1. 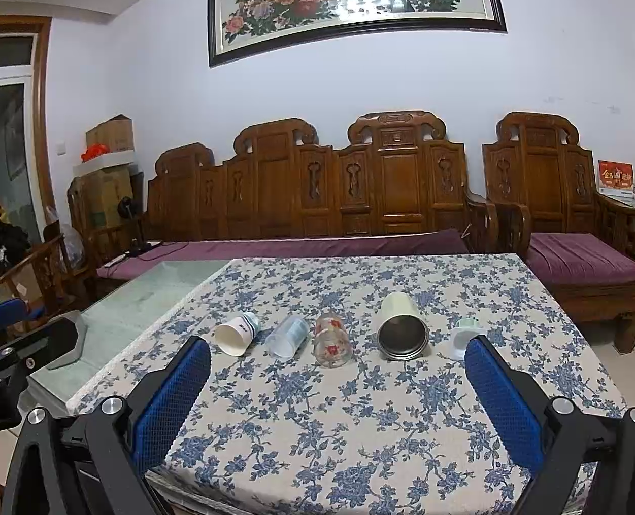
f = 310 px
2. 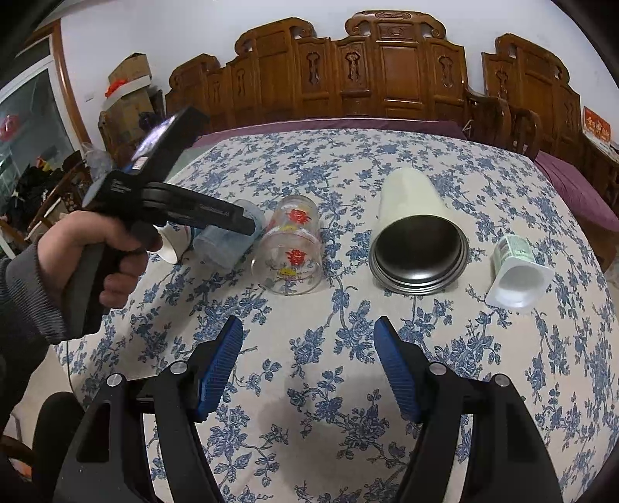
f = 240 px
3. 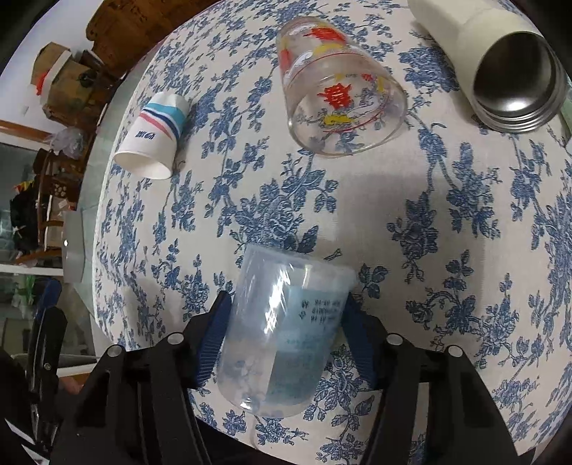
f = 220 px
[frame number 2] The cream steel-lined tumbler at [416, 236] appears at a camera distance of 21.1 cm.
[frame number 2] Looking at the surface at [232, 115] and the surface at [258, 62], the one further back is the surface at [232, 115].
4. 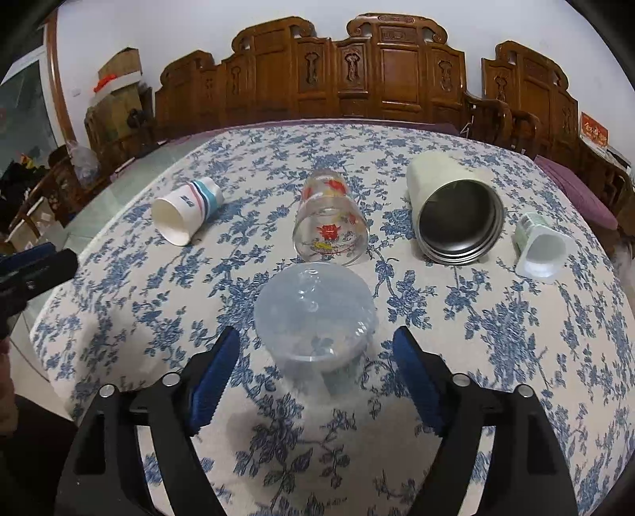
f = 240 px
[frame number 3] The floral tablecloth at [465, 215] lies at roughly 9.5 cm from the camera.
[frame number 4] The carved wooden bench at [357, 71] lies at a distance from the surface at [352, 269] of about 125.0 cm.
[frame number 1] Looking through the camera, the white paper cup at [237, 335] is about 56.3 cm away.
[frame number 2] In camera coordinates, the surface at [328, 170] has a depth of 41.6 cm.
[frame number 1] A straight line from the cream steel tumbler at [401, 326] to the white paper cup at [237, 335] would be 30.1 cm long.
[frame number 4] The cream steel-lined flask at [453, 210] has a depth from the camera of 21.5 cm.
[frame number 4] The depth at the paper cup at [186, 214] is 25.2 cm.
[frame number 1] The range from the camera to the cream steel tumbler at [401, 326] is 52.5 cm.
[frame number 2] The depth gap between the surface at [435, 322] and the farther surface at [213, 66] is 92.6 cm.
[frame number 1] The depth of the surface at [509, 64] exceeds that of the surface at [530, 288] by 55.2 cm.
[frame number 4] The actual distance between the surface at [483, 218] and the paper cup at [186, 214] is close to 32.5 cm.
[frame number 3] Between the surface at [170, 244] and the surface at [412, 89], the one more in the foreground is the surface at [412, 89].
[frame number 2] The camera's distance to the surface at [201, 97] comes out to 128.5 cm.
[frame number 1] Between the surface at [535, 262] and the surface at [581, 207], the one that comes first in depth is the surface at [535, 262].
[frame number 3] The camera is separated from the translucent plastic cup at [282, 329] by 8.7 cm.
